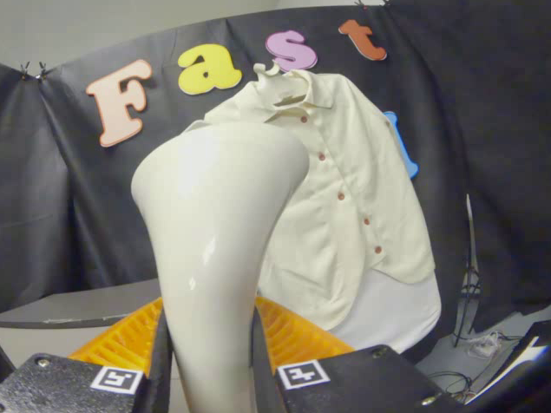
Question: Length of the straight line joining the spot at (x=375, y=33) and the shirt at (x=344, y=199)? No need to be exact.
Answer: approx. 116cm

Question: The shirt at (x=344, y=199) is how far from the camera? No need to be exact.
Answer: approx. 59cm

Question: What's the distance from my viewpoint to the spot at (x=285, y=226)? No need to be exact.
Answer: approx. 56cm

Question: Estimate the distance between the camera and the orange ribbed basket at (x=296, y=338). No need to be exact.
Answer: approx. 10cm

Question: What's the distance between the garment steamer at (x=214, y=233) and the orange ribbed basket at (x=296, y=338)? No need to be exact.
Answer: approx. 6cm

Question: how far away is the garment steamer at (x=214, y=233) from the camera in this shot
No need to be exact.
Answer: approx. 11cm

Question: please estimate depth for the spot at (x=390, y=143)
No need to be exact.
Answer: approx. 66cm

